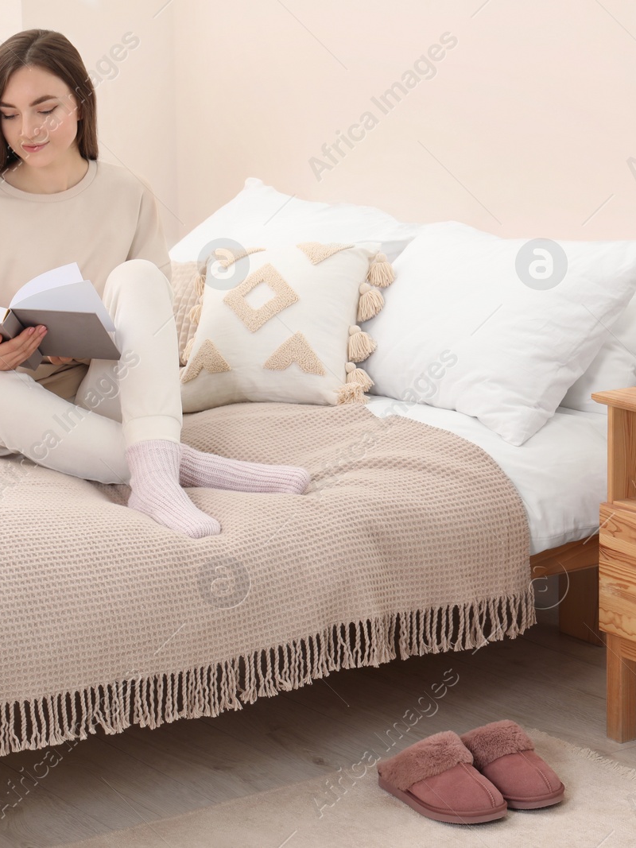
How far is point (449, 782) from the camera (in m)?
1.595
